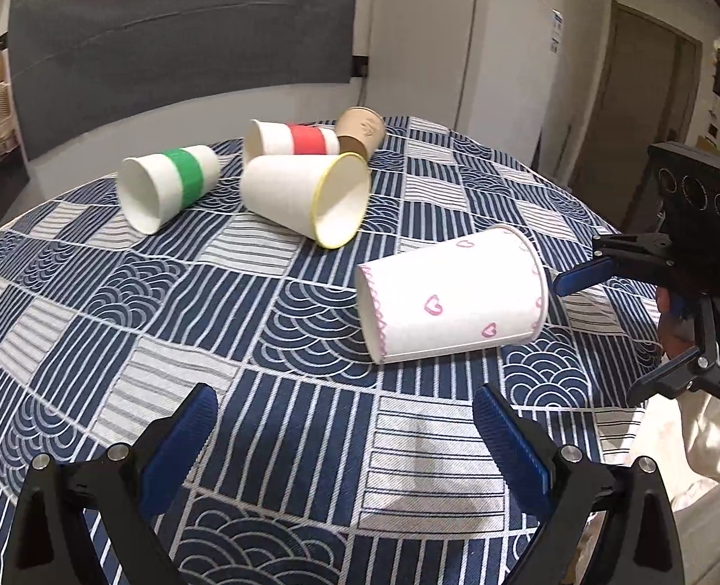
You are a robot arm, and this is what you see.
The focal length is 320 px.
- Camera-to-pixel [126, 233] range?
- Around 233 millimeters.
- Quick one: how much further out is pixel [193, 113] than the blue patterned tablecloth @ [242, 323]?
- Around 579 millimeters.
